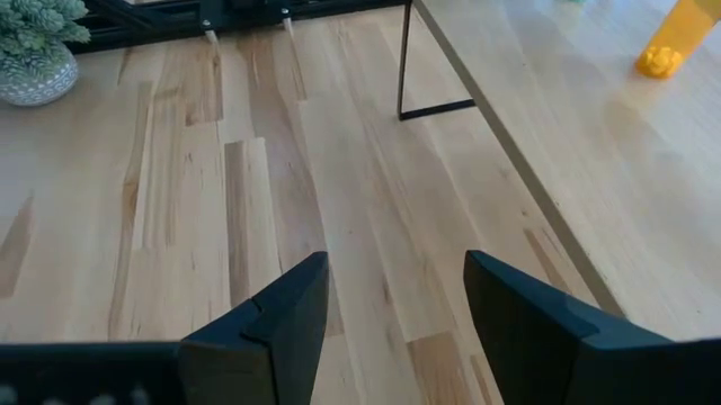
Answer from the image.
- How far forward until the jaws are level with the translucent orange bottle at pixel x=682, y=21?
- 13.5 centimetres
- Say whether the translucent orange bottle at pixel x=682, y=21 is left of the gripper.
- no
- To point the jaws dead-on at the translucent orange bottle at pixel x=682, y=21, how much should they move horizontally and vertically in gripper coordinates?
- right by 16.9 centimetres, then up by 8.0 centimetres
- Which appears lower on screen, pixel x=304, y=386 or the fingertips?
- pixel x=304, y=386
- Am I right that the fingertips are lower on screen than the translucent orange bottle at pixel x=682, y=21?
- yes
